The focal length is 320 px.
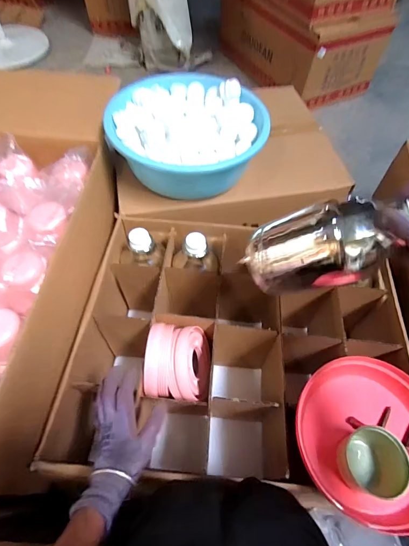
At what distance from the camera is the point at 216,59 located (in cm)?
169.3

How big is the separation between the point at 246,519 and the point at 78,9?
2.765 m

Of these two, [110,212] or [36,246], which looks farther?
[110,212]

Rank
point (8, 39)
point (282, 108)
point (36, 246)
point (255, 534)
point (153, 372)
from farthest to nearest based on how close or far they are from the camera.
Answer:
point (8, 39) > point (282, 108) > point (36, 246) > point (153, 372) > point (255, 534)

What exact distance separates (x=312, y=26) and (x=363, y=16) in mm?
240

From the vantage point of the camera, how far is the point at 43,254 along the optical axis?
0.649 m

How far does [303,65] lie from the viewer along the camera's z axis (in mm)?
1269

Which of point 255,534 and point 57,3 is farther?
point 57,3

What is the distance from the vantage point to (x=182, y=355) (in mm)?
563

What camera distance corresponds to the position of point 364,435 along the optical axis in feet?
1.637

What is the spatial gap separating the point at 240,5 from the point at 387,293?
1530mm

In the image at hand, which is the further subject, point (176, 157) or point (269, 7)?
point (269, 7)

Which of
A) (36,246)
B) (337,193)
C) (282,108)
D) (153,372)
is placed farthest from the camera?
(282,108)

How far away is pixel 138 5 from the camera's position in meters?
1.425

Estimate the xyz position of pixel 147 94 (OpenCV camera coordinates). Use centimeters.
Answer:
(-13.9, -43.7, 79.4)

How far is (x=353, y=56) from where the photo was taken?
4.329ft

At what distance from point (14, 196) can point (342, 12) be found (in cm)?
132.3

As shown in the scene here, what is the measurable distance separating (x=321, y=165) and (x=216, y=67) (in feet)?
3.741

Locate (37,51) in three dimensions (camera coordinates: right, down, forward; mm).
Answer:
(-850, -1132, 1682)

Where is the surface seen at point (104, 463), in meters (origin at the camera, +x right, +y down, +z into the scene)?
(-0.124, 0.237, 0.411)

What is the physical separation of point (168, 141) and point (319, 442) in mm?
668

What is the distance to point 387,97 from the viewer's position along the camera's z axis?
5.704 ft

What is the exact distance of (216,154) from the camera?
77.0 cm
